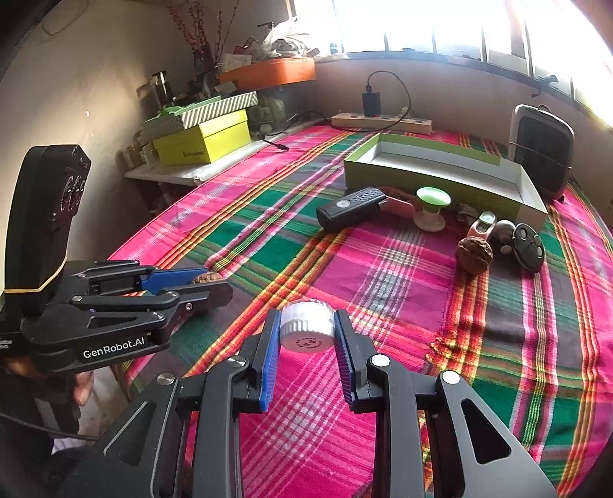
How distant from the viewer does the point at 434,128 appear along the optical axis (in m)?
0.483

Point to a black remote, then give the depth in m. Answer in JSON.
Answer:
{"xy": [351, 207], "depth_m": 0.204}

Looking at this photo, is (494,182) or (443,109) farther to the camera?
(443,109)

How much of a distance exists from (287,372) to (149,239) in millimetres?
267

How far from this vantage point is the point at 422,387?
63 millimetres

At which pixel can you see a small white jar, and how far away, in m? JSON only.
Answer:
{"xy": [305, 325], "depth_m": 0.100}

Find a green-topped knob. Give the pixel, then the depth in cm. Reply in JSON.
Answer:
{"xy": [432, 203], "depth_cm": 17.9}

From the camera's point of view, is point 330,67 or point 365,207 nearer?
point 365,207

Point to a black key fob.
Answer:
(529, 241)

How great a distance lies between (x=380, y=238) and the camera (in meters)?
0.201

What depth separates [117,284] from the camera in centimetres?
13.2

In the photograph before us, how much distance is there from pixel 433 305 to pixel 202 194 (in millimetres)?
345

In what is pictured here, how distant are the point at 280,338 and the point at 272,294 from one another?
72 millimetres

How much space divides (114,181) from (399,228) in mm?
1106

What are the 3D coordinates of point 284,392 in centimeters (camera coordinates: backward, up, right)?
(-11.7, -7.6, -1.1)

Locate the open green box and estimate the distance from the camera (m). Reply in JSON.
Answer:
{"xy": [441, 169], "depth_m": 0.287}

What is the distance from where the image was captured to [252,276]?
191 mm

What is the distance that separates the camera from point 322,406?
0.357ft

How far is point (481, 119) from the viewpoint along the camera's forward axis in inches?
15.94

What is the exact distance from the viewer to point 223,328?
0.156 metres

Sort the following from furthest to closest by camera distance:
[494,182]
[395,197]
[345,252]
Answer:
[494,182] > [395,197] > [345,252]

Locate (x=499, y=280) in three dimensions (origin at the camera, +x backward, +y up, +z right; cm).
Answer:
(-14.3, -1.9, 15.7)
